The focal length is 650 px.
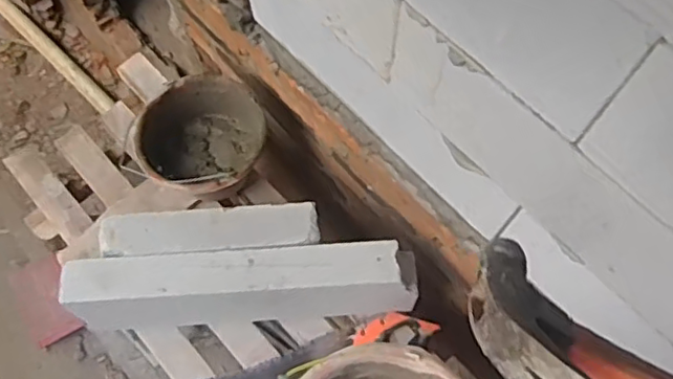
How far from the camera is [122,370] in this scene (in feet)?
9.025

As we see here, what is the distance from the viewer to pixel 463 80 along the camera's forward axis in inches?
30.68

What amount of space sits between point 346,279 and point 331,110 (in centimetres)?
31.9

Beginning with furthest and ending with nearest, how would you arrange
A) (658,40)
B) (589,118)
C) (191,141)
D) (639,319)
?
(191,141)
(639,319)
(589,118)
(658,40)

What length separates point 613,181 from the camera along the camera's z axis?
27.37 inches

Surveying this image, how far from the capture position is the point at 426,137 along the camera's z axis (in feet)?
3.322

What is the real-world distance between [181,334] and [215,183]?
0.325 metres

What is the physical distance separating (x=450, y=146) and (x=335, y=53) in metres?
0.245

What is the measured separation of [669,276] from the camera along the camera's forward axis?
74.3cm

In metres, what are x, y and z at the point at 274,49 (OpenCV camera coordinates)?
(-0.120, -0.269, 1.261)

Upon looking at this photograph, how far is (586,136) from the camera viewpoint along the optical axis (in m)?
0.681

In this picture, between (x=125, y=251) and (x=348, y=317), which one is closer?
(x=125, y=251)

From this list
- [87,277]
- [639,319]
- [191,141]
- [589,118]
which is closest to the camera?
[589,118]

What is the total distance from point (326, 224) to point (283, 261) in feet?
1.762

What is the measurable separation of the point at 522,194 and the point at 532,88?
0.211 m

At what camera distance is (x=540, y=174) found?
2.612ft

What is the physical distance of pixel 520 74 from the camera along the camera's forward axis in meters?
0.701

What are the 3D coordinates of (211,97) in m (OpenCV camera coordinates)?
(-0.256, -0.188, 1.339)

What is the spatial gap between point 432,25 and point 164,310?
82.5cm

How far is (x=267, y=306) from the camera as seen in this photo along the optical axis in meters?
1.293

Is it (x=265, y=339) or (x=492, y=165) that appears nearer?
(x=492, y=165)

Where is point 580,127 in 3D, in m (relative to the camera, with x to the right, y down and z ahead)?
(0.252, -0.064, 0.677)

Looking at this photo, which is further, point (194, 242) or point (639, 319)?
point (194, 242)
